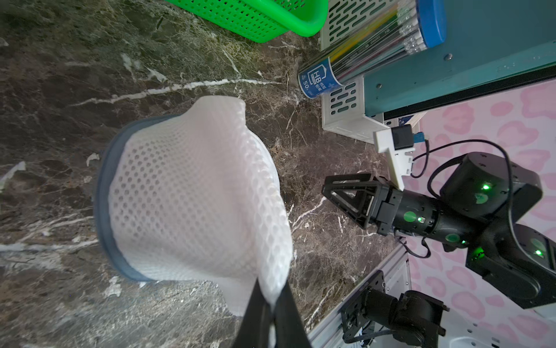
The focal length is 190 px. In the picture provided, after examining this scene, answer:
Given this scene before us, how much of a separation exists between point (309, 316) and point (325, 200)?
0.20m

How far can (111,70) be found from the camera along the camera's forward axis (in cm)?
19.8

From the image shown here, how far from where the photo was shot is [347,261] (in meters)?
0.45

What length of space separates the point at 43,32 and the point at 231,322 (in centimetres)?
35.2

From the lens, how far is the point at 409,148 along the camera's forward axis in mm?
273

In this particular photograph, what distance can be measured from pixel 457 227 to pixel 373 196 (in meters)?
0.10

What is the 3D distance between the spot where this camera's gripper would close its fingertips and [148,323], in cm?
19.9

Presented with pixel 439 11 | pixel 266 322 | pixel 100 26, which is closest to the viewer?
pixel 266 322

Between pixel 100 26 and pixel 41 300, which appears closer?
pixel 41 300

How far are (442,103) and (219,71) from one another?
0.36 meters

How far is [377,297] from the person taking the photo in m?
0.45

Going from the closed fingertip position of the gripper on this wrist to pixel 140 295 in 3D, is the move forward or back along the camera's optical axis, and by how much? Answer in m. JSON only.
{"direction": "forward", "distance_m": 0.109}

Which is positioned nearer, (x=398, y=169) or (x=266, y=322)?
(x=266, y=322)

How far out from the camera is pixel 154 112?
0.722 feet

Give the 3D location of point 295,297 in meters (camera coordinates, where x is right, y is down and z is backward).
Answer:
(0.043, 0.203, -0.340)

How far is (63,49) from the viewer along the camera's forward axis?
17.7 centimetres

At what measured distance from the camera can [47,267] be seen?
0.543 ft

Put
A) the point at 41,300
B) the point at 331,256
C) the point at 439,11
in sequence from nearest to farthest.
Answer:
the point at 41,300
the point at 439,11
the point at 331,256

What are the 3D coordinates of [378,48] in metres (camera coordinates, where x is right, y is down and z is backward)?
(0.147, -0.160, -0.266)

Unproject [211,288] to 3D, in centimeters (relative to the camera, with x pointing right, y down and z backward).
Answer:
(-7.7, 13.8, -25.0)

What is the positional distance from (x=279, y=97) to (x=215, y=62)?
118mm

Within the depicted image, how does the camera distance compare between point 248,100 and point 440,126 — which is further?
point 440,126

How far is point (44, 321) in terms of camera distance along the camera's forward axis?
0.16 metres

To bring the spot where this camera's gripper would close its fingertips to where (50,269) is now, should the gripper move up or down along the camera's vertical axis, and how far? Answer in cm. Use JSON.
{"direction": "down", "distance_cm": 2.7}

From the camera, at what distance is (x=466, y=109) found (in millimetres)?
532

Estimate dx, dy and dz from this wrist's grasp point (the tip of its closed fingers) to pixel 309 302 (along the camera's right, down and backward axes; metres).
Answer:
(0.072, 0.174, -0.266)

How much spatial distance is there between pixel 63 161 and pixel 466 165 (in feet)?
1.39
